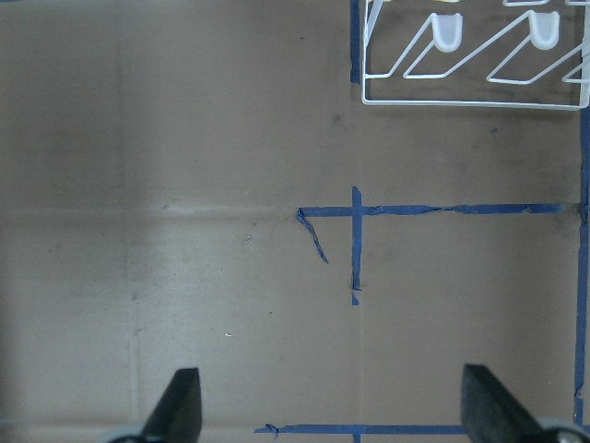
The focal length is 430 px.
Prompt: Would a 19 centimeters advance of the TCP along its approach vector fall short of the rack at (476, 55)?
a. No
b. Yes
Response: b

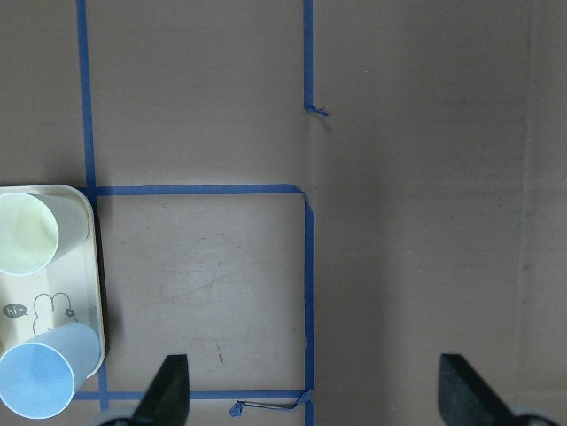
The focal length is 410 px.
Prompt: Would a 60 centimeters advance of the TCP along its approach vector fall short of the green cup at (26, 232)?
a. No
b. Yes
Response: a

